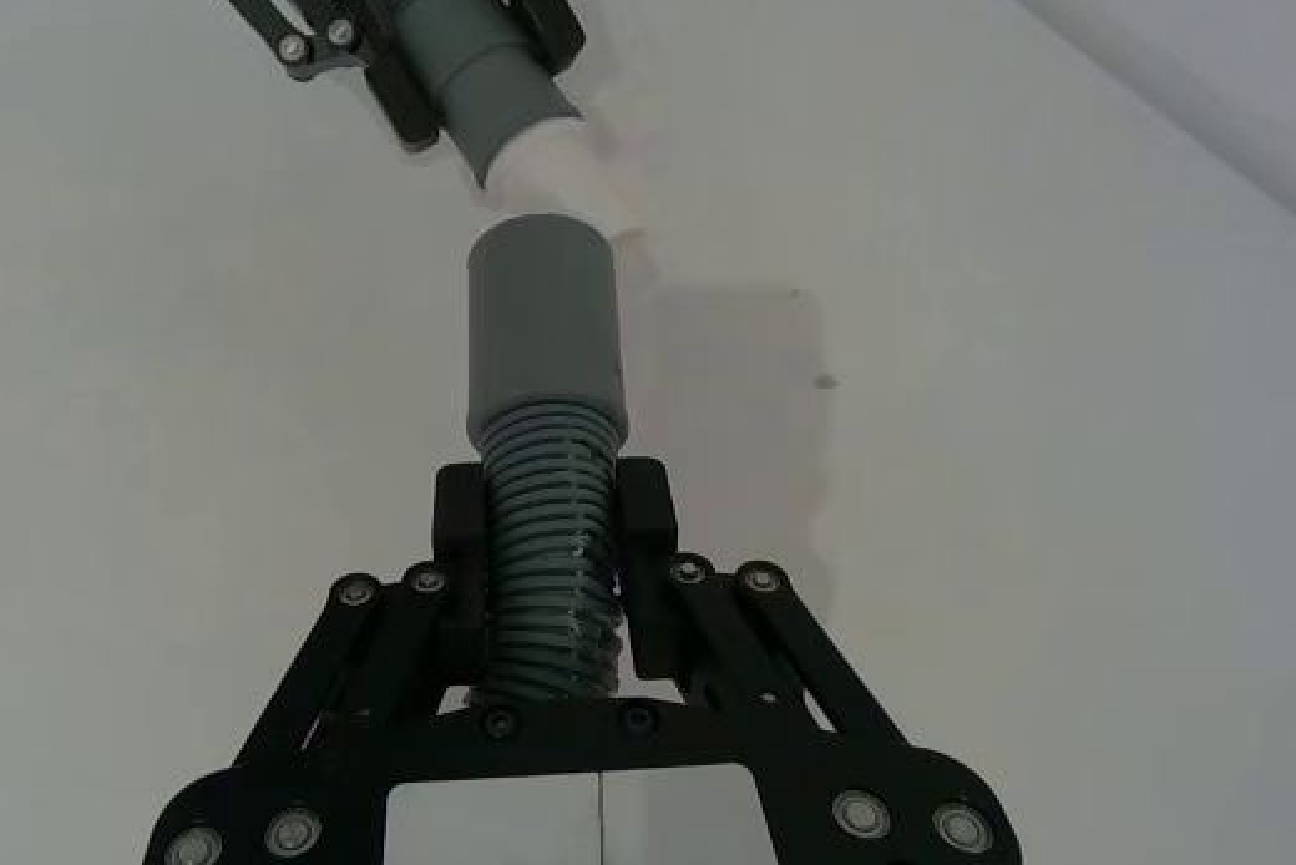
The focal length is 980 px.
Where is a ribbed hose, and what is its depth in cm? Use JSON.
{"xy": [549, 452], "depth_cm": 16.4}
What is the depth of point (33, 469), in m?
0.234
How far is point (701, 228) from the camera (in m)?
0.258
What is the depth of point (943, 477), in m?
0.219
